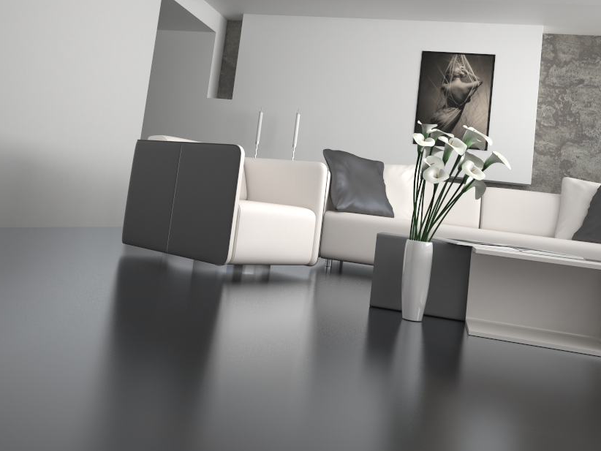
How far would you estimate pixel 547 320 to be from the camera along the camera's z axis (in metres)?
2.68

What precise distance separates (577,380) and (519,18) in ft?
17.0

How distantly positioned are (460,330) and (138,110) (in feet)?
13.6

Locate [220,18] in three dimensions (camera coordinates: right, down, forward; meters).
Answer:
(-0.94, -2.43, 7.32)

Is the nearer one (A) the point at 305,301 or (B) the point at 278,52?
(A) the point at 305,301

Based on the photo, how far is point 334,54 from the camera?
6.92 m

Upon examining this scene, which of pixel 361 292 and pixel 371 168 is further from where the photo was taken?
pixel 371 168

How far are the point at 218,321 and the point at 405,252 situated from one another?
2.92 feet

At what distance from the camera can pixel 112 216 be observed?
5.70 metres

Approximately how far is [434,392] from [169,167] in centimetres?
232

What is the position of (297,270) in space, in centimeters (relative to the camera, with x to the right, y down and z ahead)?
(-2, 27, 398)

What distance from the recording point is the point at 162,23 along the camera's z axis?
7137 mm

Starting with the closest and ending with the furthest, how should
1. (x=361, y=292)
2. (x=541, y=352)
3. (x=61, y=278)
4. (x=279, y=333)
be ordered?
(x=279, y=333) < (x=541, y=352) < (x=61, y=278) < (x=361, y=292)

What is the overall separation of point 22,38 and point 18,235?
133cm

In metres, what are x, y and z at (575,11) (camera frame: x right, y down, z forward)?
(2.58, -2.00, 5.87)

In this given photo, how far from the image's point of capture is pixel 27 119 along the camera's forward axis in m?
4.38

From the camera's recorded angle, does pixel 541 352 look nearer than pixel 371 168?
Yes

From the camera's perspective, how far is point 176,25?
23.4ft

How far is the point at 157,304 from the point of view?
7.43 ft

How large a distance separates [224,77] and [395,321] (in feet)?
18.2

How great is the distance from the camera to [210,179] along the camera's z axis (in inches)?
131

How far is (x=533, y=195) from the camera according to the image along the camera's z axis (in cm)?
479

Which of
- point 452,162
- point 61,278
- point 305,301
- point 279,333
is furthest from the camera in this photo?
point 452,162
